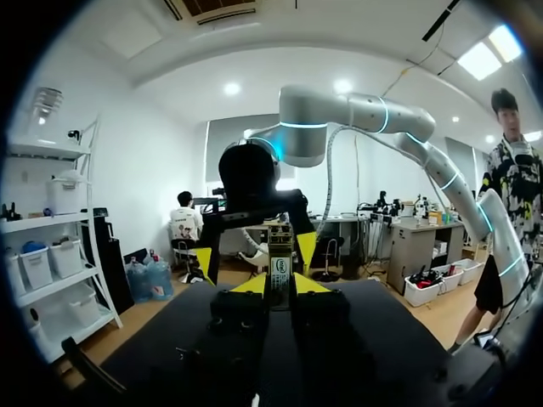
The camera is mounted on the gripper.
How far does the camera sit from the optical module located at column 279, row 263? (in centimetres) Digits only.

9.9

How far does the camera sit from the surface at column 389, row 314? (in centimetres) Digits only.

31.8

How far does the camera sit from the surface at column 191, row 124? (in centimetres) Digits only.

300.8

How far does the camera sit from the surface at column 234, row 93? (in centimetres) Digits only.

217.0

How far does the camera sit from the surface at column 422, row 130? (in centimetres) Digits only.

33.4

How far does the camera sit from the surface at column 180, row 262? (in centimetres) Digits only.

249.1

